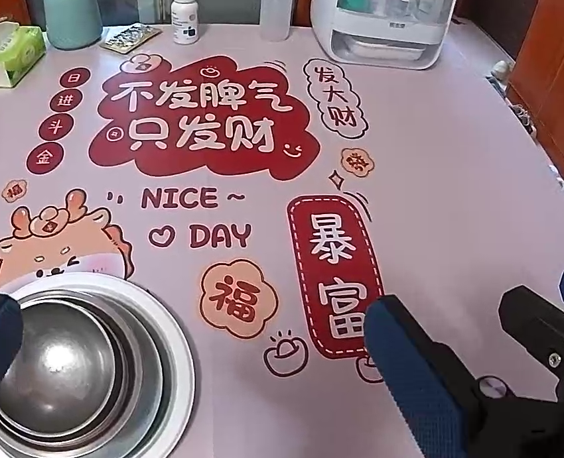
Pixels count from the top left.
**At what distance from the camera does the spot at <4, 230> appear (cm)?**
approximately 40.9 cm

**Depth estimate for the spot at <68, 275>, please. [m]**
approximately 0.379 m

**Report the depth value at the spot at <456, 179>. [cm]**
approximately 57.8 cm

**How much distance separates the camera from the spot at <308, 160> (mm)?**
approximately 554 mm

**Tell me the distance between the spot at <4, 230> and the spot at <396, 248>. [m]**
approximately 0.477 m

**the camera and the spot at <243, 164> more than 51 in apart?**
no

